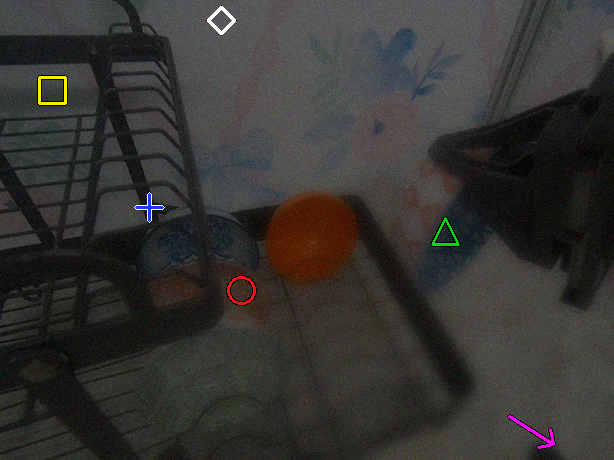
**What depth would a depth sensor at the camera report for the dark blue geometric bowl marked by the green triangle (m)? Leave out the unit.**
0.196

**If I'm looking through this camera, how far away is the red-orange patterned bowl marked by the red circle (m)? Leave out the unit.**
0.327

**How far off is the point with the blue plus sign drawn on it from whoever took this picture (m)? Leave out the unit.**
0.393

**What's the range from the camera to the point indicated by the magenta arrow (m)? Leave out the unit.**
0.303

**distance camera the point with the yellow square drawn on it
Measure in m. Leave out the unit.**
0.417

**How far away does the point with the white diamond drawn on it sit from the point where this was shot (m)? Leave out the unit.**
0.432

